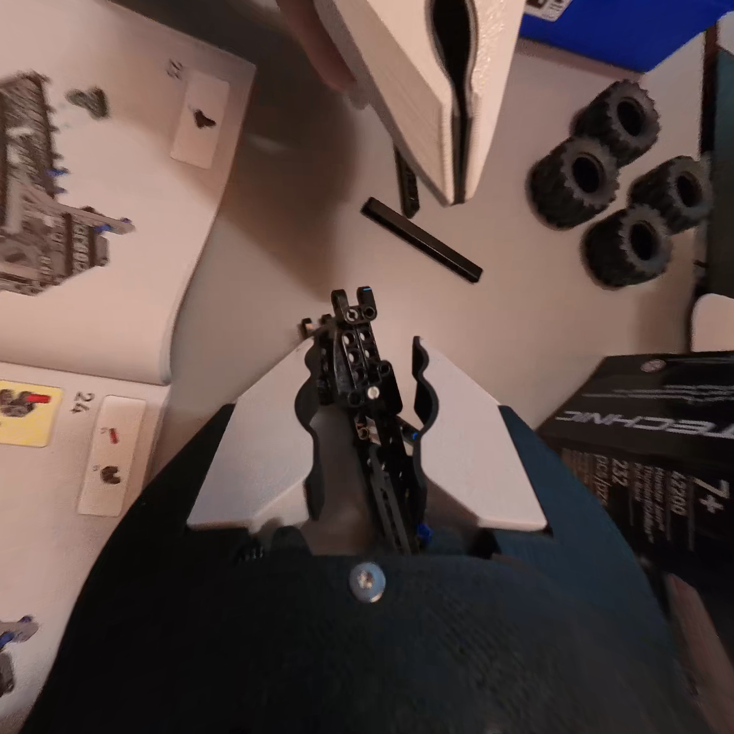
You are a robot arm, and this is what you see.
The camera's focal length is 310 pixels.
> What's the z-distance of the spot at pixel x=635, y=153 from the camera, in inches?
approx. 8.9in
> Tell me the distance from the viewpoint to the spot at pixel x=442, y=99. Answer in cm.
approx. 8.1cm
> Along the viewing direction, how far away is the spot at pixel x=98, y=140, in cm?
approx. 15.2cm
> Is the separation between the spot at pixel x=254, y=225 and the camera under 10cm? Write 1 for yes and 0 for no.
0
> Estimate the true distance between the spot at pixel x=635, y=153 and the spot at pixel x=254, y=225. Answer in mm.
approx. 277mm
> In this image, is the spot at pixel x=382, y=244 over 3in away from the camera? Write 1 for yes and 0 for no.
1
